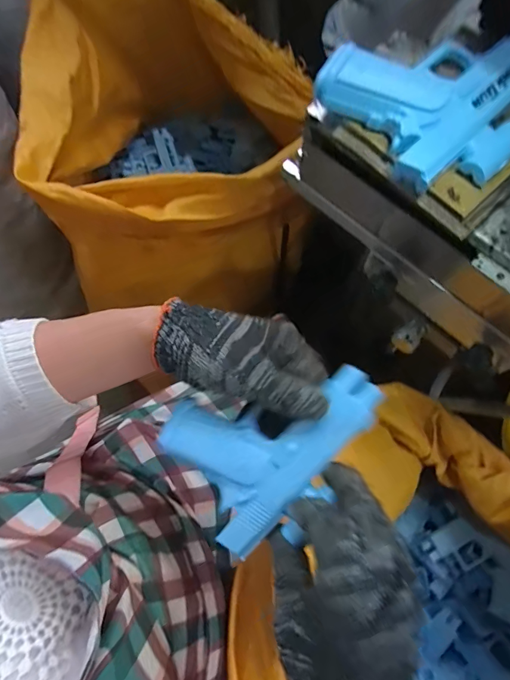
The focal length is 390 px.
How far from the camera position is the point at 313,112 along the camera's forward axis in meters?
0.29

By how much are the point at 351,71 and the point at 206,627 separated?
17.85 inches

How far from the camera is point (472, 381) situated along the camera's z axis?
0.56m

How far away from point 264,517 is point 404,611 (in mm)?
95

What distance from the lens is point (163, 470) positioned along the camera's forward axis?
0.44m

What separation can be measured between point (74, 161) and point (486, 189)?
1.825 feet

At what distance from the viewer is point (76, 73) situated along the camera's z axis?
58.7cm

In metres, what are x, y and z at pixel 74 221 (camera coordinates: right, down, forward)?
(-0.234, -0.152, 0.519)

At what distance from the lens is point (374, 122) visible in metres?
0.26

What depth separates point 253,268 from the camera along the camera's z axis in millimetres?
692

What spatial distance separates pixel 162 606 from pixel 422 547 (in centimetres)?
39.5

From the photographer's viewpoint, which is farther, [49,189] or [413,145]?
[49,189]

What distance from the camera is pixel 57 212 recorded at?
1.653 ft

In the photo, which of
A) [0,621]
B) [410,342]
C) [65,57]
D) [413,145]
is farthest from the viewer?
[65,57]

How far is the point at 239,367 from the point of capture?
238 mm

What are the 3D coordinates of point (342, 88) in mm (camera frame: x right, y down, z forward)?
(56, -160, 255)

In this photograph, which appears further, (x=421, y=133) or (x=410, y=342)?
(x=410, y=342)

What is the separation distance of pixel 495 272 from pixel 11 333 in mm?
333

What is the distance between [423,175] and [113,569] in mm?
357

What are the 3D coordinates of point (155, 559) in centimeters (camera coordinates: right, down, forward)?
(-8.7, 19.3, 33.1)

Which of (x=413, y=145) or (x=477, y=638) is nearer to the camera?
(x=413, y=145)

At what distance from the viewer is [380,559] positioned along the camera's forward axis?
19.7 centimetres

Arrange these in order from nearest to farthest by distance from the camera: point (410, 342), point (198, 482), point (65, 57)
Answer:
1. point (410, 342)
2. point (198, 482)
3. point (65, 57)
